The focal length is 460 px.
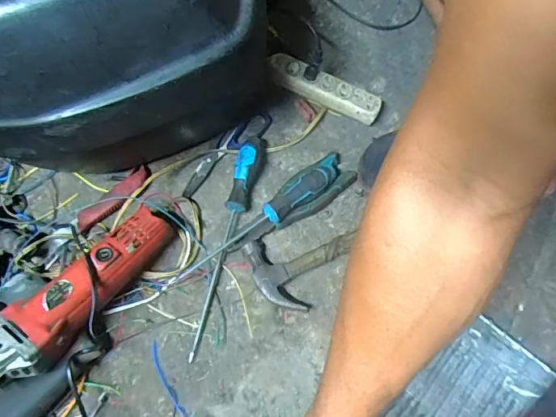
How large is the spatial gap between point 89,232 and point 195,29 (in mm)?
321

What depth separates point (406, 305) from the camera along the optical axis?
295 mm

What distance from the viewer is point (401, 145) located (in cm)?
28.2

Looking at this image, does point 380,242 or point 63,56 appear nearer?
point 380,242

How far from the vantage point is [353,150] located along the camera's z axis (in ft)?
2.249

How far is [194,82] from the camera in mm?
491

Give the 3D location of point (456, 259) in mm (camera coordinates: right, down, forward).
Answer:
(110, 32, 282)

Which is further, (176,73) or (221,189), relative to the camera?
(221,189)

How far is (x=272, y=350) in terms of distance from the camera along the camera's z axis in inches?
22.21

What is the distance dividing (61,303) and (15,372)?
0.267ft

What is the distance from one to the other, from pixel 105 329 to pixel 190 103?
298 millimetres

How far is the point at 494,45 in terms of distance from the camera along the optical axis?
217mm

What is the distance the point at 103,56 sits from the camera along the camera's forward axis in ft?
1.454

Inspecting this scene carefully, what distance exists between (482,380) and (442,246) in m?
0.333

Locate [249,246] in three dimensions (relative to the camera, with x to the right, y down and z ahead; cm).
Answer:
(-3.7, 4.9, 59.7)

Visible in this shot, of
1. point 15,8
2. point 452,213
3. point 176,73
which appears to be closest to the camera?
point 452,213

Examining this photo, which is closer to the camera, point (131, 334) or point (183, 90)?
point (183, 90)

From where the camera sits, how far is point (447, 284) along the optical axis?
0.287 meters

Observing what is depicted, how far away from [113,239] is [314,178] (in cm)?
26.8

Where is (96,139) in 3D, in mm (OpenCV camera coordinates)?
(-199, -76, 502)

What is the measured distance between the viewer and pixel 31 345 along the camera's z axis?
1.543 feet

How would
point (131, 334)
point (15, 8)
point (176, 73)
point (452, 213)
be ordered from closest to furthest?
point (452, 213)
point (15, 8)
point (176, 73)
point (131, 334)

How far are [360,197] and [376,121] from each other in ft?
0.430
